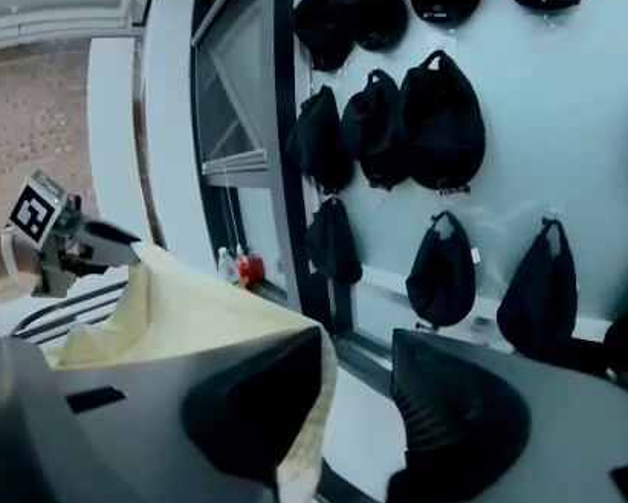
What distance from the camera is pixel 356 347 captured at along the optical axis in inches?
33.17

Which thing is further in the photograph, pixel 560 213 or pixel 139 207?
pixel 139 207

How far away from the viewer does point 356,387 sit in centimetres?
72.8

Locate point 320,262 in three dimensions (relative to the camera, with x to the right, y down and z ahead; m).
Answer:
(0.016, 0.030, 0.653)

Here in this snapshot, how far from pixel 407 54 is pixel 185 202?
1376 millimetres

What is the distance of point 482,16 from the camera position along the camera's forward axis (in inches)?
8.13

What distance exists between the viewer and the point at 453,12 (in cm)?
22.4

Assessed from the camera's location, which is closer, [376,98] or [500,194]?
[500,194]

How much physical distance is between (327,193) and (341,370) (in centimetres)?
62.1

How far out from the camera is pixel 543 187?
0.836 ft

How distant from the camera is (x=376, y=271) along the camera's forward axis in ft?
1.99

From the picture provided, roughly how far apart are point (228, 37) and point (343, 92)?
1034mm

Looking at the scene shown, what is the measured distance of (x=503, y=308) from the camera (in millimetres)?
335

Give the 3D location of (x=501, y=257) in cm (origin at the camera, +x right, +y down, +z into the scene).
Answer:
(34.6, 2.2, 34.8)

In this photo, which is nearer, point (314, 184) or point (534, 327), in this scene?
point (534, 327)

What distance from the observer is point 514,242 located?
322 millimetres

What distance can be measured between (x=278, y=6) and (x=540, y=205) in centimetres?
78.8
